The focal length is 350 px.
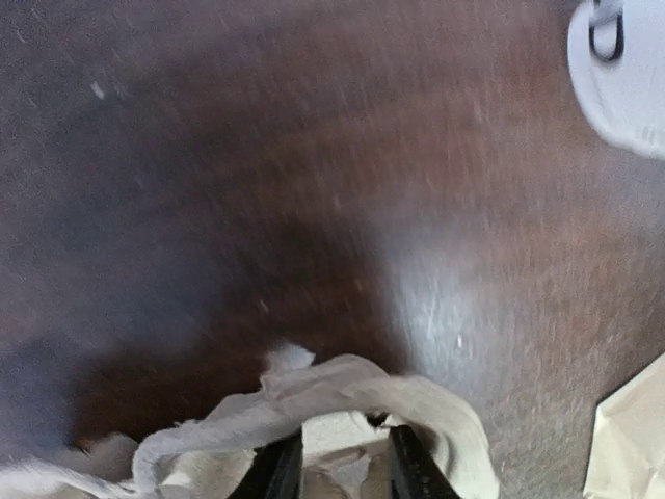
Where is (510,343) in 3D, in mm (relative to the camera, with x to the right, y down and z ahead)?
(67, 33, 126)

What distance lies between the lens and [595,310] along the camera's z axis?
12.8 centimetres

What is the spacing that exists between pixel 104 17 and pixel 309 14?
0.067 m

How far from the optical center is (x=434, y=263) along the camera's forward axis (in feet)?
0.367

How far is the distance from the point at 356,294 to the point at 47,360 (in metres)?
0.134

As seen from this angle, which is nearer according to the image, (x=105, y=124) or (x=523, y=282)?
(x=105, y=124)

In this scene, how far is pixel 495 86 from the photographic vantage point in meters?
0.096

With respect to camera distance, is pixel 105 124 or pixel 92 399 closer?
pixel 105 124

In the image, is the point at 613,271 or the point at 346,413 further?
the point at 613,271

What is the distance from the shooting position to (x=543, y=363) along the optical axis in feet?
0.433

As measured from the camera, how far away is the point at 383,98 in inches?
3.72

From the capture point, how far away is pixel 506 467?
153mm

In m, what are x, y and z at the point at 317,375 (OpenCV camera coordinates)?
(-0.008, 0.038, 0.112)

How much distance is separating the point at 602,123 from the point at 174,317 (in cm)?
17.2

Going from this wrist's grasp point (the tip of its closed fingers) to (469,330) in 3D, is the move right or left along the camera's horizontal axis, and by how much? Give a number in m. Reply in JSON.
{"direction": "right", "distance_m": 0.046}

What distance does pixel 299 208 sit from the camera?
10.2 cm

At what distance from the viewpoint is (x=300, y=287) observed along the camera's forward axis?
11.0 centimetres

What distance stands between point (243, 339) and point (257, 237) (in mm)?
36

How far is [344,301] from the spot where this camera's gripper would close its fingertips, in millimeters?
44

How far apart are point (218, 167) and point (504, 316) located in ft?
0.367

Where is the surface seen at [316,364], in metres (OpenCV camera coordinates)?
(-0.009, 0.037, 0.119)

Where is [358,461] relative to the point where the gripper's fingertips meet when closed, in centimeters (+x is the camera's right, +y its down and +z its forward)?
(0.5, 1.4, 1.1)

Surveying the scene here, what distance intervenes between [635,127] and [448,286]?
4.15 inches

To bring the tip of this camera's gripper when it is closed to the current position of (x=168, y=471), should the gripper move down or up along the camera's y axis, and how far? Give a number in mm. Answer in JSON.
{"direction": "down", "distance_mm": 30}

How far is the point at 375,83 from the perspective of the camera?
93mm
